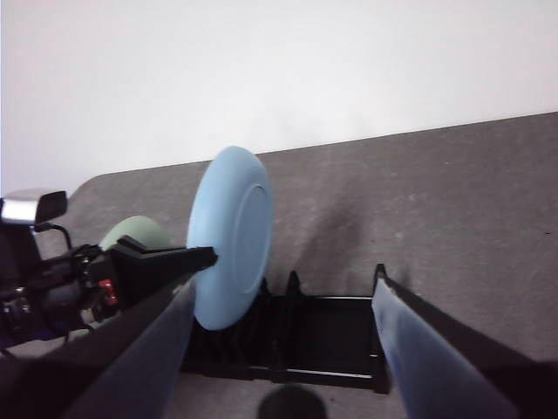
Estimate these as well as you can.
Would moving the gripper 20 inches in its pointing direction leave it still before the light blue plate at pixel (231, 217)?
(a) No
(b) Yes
(a)
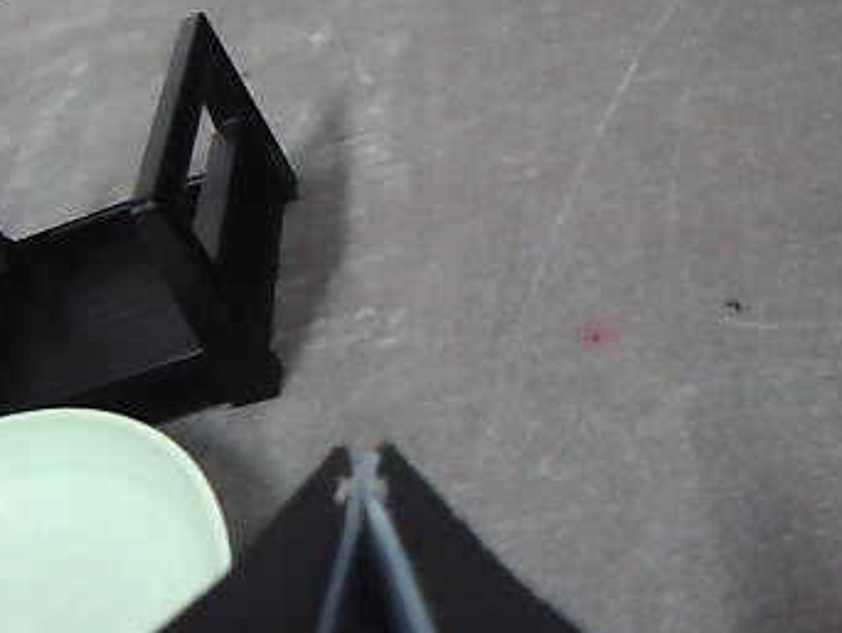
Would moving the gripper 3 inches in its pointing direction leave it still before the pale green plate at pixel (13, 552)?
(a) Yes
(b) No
(a)
